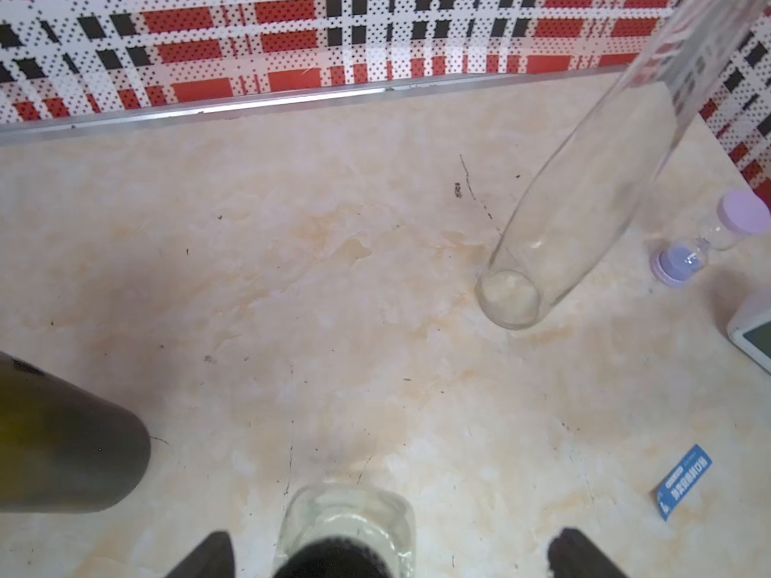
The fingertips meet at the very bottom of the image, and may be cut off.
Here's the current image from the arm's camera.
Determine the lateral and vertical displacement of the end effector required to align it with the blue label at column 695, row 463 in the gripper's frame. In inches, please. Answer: The gripper should go 11.1 in right and 7.3 in down.
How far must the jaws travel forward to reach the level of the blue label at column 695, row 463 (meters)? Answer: 0.215 m or so.
